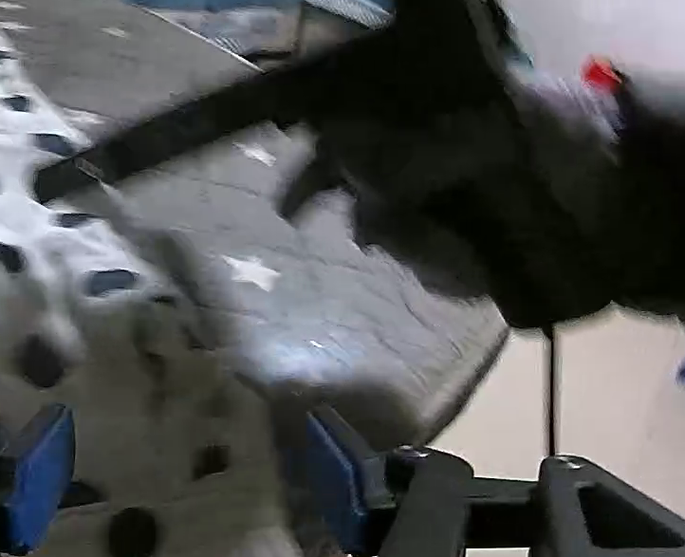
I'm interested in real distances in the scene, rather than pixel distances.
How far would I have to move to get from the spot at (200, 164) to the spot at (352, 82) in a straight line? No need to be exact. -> about 18 centimetres
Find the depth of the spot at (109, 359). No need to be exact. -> about 24 centimetres
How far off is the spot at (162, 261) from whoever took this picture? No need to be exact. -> about 29 centimetres
